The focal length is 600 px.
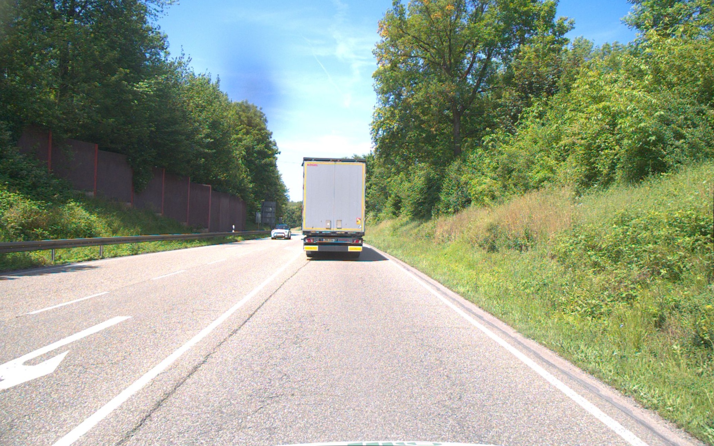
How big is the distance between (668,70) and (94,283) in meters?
15.0

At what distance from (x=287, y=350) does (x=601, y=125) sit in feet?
42.4

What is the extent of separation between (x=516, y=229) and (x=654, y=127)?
5482 mm

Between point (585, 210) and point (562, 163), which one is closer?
point (585, 210)

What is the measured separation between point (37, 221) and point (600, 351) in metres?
22.6

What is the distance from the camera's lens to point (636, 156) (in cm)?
1471

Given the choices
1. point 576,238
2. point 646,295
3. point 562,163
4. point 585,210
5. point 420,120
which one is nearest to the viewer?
point 646,295

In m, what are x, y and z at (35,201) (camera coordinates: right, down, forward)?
(-14.55, -0.77, 26.70)

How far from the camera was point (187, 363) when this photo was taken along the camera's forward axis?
6.43 meters

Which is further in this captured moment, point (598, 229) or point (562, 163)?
point (562, 163)

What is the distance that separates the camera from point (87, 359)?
6588 millimetres

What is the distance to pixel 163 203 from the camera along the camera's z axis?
144 ft

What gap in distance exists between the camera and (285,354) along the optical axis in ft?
23.1

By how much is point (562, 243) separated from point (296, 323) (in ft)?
25.1

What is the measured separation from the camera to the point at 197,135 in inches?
1859

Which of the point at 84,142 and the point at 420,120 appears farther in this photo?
the point at 420,120

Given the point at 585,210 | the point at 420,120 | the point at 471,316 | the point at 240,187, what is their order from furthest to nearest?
the point at 240,187 → the point at 420,120 → the point at 585,210 → the point at 471,316

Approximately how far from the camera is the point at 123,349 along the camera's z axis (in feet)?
23.4

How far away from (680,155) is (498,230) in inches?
309

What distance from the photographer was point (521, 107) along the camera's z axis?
29454mm

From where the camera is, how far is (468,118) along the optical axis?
141ft

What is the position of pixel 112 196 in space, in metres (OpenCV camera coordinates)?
(-15.69, -1.40, 37.62)

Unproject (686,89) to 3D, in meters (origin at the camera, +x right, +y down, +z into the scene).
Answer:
(7.57, -2.90, 14.05)
